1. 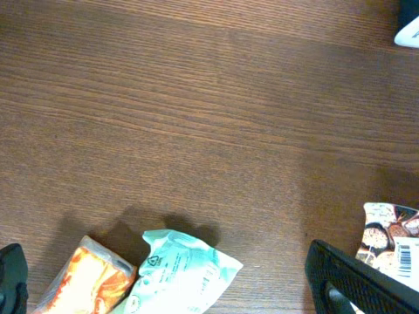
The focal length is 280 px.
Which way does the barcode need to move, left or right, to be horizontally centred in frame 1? left
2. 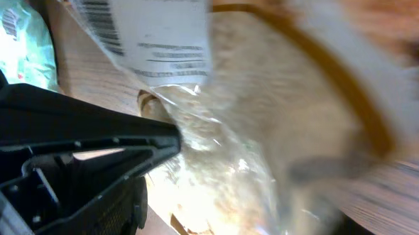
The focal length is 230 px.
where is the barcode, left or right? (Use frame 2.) left
